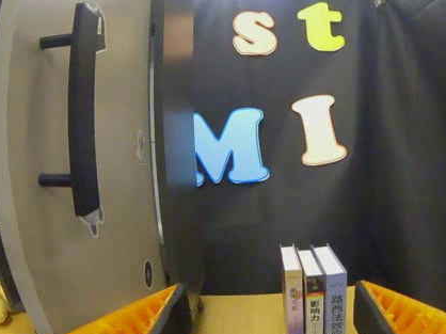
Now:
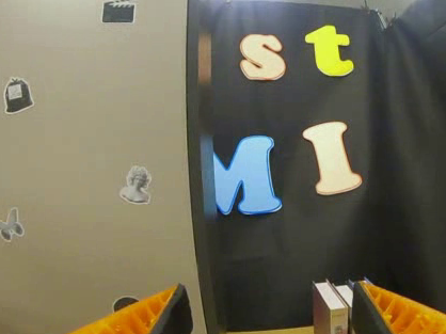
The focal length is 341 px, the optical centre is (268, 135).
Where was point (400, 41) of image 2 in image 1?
[391, 17]
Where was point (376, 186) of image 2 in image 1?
[360, 157]
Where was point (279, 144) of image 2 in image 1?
[268, 116]
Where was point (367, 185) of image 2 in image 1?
[352, 156]
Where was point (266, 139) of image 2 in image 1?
[256, 111]
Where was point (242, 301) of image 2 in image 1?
[223, 266]
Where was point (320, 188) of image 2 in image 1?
[306, 159]
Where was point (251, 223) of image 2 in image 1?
[239, 192]
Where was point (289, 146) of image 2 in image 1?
[278, 118]
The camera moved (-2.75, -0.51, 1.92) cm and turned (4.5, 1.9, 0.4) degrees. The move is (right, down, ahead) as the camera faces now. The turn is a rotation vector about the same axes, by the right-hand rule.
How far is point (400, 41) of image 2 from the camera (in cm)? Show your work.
Match in image 1: (391, 17)
Lens distortion: too large to triangulate
Estimated depth ≈ 44.8 cm
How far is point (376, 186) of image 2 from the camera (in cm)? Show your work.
Match in image 1: (360, 157)
Lens distortion: too large to triangulate
Estimated depth ≈ 39.4 cm
